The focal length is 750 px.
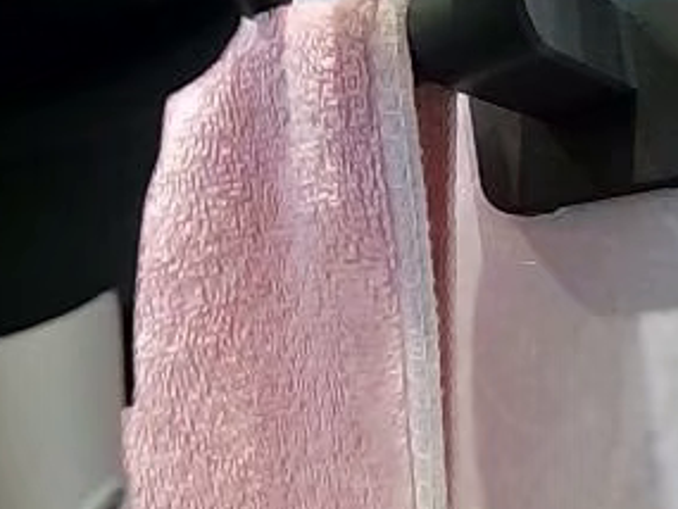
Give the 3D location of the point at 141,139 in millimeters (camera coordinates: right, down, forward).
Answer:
(-16, -10, 64)

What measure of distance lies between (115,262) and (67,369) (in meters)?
0.011

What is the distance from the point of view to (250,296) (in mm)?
168

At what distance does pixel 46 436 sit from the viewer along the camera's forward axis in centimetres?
7.4

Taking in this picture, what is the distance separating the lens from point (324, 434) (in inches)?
6.51

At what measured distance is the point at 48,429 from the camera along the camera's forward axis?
2.90 inches

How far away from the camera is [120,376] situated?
79mm

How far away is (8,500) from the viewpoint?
2.91 inches

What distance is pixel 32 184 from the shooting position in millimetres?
59

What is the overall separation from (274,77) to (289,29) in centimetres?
1.1

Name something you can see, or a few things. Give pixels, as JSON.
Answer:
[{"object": "bracket", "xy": [600, 82]}]

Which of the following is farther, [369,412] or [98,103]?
[369,412]

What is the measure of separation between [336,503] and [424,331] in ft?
0.134

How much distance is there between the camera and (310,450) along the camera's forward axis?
0.544 feet

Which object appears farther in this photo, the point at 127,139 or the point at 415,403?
the point at 415,403

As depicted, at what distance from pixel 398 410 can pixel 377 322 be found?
0.019 meters

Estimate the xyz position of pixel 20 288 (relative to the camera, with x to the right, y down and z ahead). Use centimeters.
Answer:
(-2.5, 0.3, 6.4)
